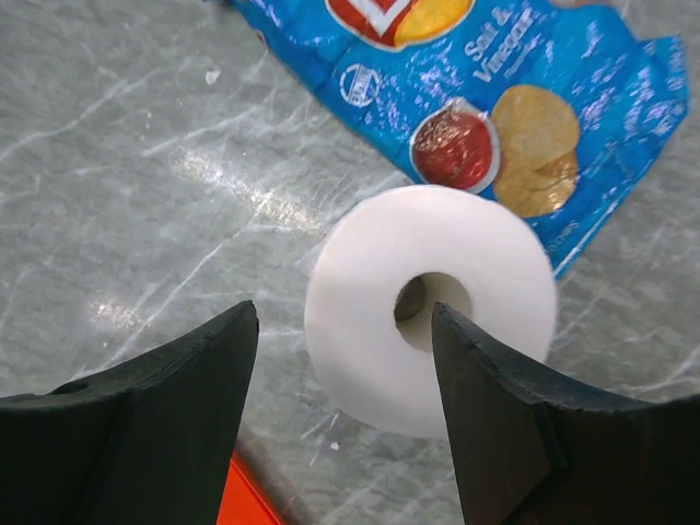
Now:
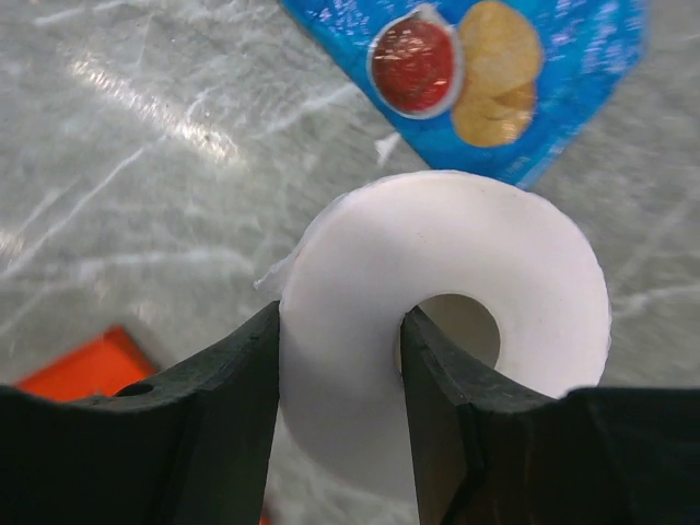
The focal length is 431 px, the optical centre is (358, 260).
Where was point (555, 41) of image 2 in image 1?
[591, 111]
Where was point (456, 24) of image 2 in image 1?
[489, 110]
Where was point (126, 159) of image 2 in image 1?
[208, 254]
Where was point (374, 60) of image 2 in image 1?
[415, 150]
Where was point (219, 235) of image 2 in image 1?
[286, 315]
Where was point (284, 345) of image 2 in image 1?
moved
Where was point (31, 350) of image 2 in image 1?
hidden
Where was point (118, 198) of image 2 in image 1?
[202, 287]
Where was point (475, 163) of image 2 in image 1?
hidden
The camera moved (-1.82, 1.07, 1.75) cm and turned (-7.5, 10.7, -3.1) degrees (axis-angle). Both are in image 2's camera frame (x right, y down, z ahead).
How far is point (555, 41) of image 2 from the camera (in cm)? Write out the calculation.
In image 1: (591, 111)
Lens distortion: small
With the camera's turn undone = (591, 111) rotated by (7.5, -10.7, 3.1) degrees = (513, 70)
Disparity in x = 513 - 555 = -42 px
Pixels from centre = 513 - 358 = 155 px
Depth = (focal length * move right - pixels from centre * move ahead) / disparity = (431 * (-1.82) - 155 * 1.75) / (-42) = (-784.42 - 271.25) / (-42) = -1055.67 / (-42) = 25.1 cm
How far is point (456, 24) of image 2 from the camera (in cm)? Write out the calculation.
In image 1: (489, 110)
Lens distortion: small
With the camera's turn undone = (489, 110) rotated by (7.5, -10.7, 3.1) degrees = (419, 56)
Disparity in x = 419 - 456 = -37 px
Pixels from centre = 419 - 358 = 61 px
Depth = (focal length * move right - pixels from centre * move ahead) / disparity = (431 * (-1.82) - 61 * 1.75) / (-37) = (-784.42 - 106.75) / (-37) = -891.17 / (-37) = 24.1 cm
